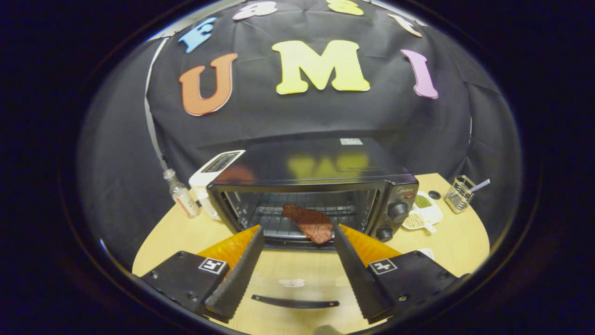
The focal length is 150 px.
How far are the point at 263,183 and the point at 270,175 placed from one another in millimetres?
22

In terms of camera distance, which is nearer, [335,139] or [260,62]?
[335,139]

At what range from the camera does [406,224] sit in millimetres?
276

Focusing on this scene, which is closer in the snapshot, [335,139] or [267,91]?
[335,139]

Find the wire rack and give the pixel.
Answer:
[274, 225]

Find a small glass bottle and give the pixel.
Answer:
(182,196)

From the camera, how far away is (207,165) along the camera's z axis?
1.216 ft

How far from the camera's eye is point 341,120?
1.695 ft

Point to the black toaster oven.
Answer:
(320, 170)

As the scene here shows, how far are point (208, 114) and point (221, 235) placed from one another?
0.531 meters

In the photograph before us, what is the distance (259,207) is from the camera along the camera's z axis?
0.341 metres

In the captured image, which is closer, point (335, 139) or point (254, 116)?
point (335, 139)

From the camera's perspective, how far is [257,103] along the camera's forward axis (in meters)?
0.494

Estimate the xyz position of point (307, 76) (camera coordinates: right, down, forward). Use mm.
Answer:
(20, -403, 453)

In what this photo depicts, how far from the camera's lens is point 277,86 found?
470 millimetres

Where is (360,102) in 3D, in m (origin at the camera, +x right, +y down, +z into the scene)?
(0.221, -0.295, 0.481)

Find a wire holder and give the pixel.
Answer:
(459, 193)

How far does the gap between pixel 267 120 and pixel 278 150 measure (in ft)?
0.909

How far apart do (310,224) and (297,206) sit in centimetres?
6.5

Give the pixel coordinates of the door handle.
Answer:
(295, 302)

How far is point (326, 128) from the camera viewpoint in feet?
1.741

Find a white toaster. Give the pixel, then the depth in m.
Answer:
[216,168], 0.341 m

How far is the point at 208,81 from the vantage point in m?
0.432
